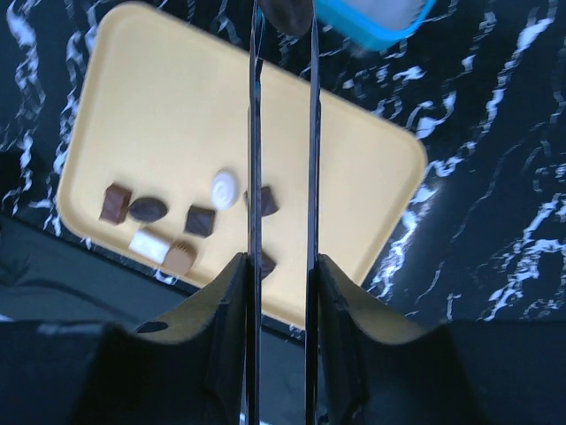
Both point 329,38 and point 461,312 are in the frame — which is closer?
point 329,38

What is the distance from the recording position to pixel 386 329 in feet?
0.228

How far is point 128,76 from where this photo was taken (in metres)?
0.305

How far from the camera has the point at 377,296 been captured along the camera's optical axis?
0.364 metres

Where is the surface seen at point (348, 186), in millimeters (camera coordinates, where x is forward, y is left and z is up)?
(327, -58, 28)

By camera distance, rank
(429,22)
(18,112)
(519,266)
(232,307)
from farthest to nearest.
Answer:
1. (519,266)
2. (18,112)
3. (429,22)
4. (232,307)

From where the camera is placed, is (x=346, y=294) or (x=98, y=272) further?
(x=98, y=272)

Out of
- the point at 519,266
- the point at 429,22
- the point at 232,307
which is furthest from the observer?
the point at 519,266

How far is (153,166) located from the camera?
1.082 ft

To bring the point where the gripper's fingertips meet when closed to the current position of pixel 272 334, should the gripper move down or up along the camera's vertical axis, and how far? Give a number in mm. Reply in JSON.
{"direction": "down", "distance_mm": 111}

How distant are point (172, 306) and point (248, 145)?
19.6cm

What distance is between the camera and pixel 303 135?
314mm

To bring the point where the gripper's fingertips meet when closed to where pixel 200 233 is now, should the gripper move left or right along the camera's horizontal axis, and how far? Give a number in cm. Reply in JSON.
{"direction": "left", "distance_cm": 8.1}

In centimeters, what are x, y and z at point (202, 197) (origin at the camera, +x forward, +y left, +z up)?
(33.7, 8.2, 1.8)

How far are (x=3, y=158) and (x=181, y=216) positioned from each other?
0.184m

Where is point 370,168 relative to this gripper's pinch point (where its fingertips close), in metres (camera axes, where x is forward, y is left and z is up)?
(0.171, -0.079, 0.063)

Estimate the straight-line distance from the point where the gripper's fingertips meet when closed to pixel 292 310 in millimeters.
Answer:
236

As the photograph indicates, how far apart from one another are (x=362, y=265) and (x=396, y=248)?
0.126 ft

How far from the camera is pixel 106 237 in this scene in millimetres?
351

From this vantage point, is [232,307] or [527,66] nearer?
[232,307]

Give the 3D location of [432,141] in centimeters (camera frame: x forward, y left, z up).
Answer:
(31.4, -13.2, 6.8)

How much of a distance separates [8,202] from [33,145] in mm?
70

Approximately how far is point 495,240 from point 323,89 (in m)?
0.223

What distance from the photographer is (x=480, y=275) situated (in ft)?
1.153

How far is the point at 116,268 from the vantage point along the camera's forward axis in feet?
1.202

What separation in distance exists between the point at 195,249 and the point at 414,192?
22.0cm

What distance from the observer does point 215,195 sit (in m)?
0.325
